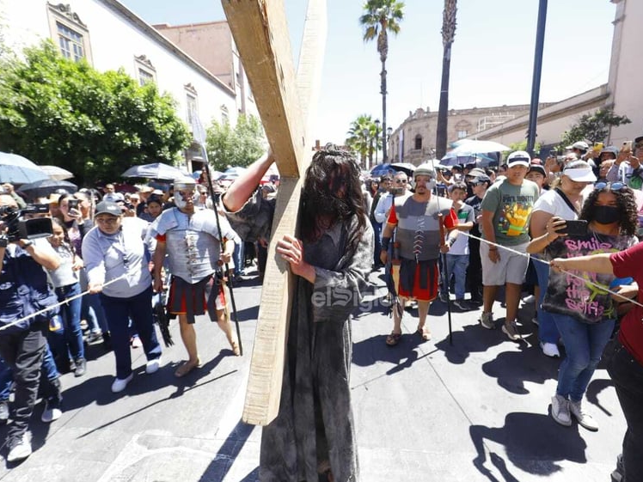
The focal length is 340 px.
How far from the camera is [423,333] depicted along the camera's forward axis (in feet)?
13.9

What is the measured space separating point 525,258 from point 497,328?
1.02 meters

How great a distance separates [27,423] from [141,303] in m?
1.27

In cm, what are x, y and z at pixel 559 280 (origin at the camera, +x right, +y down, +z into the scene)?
(186, 31, 273)

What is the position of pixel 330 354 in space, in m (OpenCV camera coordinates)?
(0.05, 0.61, 1.81)

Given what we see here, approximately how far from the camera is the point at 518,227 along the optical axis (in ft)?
13.6

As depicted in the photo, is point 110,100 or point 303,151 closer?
point 303,151

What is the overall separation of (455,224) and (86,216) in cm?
502

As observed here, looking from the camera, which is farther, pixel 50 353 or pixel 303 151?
pixel 50 353

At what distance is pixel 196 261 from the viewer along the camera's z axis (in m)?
3.46

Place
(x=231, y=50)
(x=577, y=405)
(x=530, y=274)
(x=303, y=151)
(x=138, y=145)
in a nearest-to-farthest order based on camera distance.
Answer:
(x=303, y=151) → (x=577, y=405) → (x=530, y=274) → (x=138, y=145) → (x=231, y=50)

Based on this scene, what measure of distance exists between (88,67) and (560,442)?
16.3 meters

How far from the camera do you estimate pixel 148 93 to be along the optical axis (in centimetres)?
1277

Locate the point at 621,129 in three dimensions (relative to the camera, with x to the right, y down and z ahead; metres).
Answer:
(14.70, -5.48, 17.23)

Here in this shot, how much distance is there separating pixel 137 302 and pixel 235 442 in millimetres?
1800

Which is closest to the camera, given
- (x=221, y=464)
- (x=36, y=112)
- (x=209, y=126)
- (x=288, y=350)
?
(x=288, y=350)

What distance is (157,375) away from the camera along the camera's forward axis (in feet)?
11.5

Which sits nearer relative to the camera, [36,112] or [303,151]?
[303,151]

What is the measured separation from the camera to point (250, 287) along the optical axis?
261 inches

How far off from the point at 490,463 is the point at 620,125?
69.1 ft

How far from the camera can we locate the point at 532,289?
5305 mm

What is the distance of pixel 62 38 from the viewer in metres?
14.1

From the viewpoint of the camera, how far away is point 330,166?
5.26 feet
